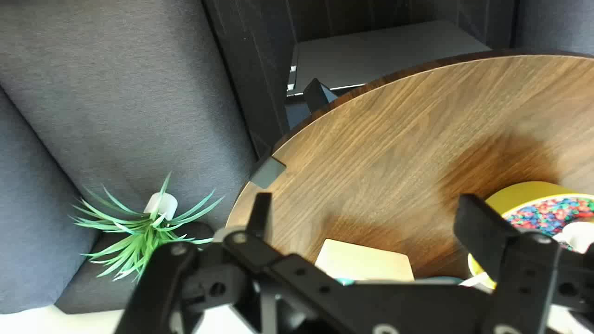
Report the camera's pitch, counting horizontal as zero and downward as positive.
Approximately 55 deg
